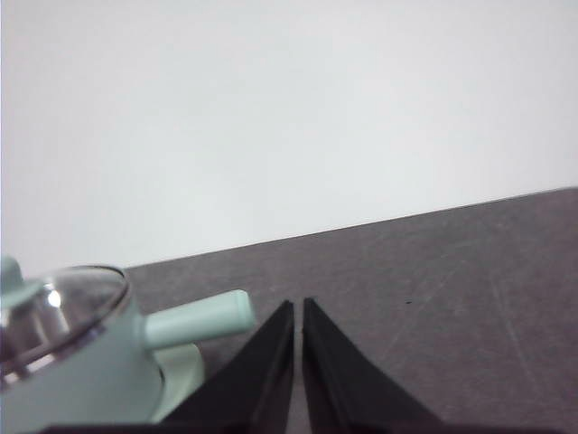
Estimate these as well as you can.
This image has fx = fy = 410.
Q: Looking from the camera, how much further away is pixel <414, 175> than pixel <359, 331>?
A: Roughly 288 mm
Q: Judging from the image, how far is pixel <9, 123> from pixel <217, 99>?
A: Roughly 387 mm
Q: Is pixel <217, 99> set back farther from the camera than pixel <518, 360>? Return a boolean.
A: True
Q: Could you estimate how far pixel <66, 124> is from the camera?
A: Roughly 742 mm
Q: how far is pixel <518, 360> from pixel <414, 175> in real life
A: Roughly 425 mm
